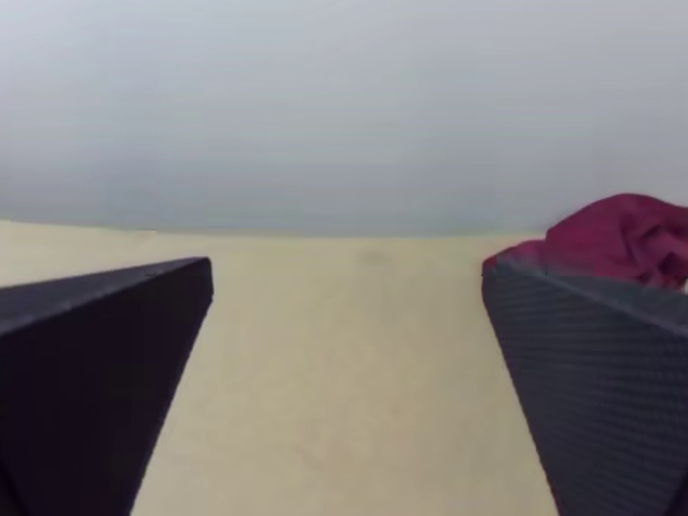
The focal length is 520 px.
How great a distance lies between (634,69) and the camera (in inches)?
22.28

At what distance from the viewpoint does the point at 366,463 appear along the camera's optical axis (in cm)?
35.0

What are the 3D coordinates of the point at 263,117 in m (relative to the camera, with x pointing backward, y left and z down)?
(-0.667, 0.107, -0.183)

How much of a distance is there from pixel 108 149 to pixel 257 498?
23.26 inches

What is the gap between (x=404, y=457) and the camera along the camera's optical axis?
352mm

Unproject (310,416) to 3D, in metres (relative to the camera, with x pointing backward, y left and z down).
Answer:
(-0.391, 0.025, 0.124)

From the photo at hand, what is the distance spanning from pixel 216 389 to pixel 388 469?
0.156m

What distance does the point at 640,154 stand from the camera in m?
0.630

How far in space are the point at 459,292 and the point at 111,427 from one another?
0.456 meters

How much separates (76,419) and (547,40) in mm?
641

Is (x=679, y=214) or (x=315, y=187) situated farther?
(x=315, y=187)

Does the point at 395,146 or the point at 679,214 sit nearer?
the point at 679,214

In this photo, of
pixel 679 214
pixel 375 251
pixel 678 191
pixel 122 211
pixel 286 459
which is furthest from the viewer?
pixel 122 211

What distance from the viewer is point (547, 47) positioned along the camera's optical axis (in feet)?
1.866

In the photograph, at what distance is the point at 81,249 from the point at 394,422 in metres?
0.448

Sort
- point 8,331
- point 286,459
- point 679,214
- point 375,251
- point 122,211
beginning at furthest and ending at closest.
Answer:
point 122,211 → point 375,251 → point 679,214 → point 286,459 → point 8,331

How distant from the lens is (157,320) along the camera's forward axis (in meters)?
0.087

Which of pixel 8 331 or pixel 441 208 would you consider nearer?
pixel 8 331

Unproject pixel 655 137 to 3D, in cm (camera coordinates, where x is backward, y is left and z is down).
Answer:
(-61.4, -43.0, -14.5)

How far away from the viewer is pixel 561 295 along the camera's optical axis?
0.081 meters

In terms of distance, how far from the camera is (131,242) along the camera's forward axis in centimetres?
62.0

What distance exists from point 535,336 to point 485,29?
1.872 feet

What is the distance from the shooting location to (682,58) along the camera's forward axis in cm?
54.7
